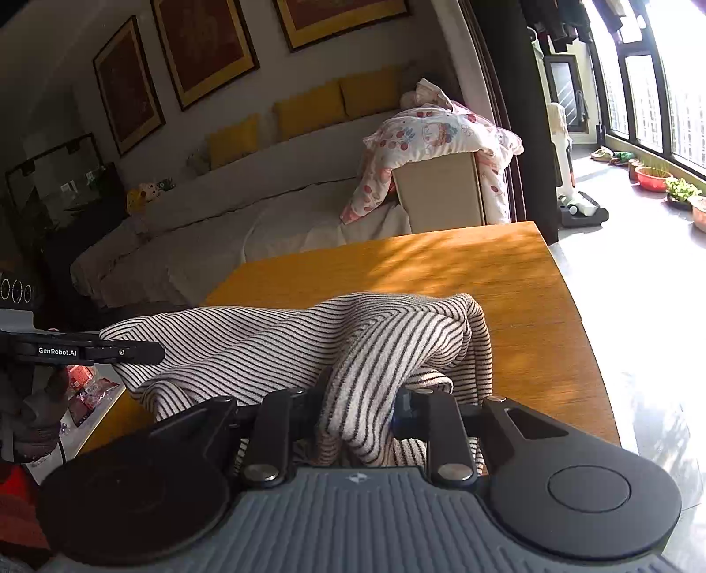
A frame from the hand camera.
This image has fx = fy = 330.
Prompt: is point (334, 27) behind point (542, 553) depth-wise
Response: Yes

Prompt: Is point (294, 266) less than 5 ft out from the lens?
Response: Yes

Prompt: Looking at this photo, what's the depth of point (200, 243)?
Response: 4.6 ft

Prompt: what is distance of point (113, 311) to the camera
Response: 5.9 ft

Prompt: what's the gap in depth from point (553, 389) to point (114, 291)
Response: 4.8 ft

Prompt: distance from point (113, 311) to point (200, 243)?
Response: 3.6 ft

